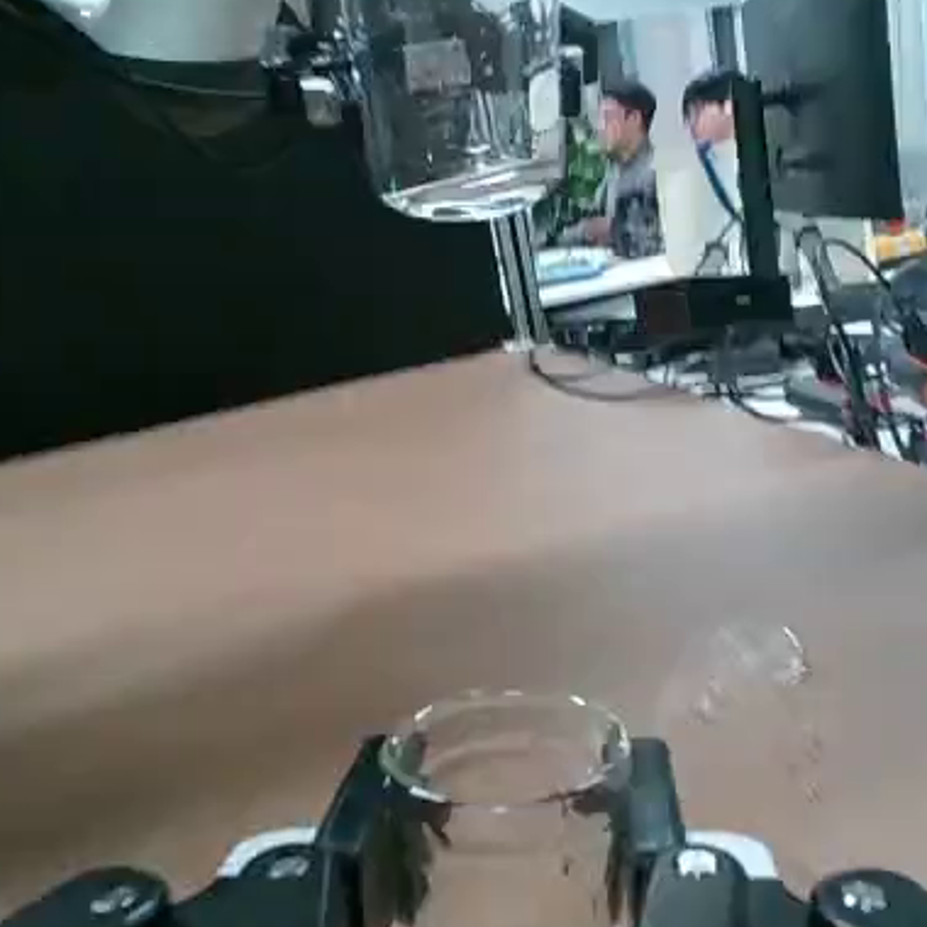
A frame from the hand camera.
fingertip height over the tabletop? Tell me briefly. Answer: The tool tip's height over the tabletop is 14.2 centimetres.
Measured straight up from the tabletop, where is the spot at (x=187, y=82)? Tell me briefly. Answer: Measured up from the tabletop, the spot at (x=187, y=82) is at 31.2 centimetres.
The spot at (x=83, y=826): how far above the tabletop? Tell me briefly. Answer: Relative to the tabletop, the height of the spot at (x=83, y=826) is 0.0 centimetres.
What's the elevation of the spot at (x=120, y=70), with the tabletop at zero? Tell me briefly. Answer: Relative to the tabletop, the height of the spot at (x=120, y=70) is 32.4 centimetres.
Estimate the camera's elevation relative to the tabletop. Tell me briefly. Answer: The lens's height over the tabletop is 23.6 centimetres.
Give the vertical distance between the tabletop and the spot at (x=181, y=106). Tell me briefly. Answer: Relative to the tabletop, the height of the spot at (x=181, y=106) is 30.2 centimetres.
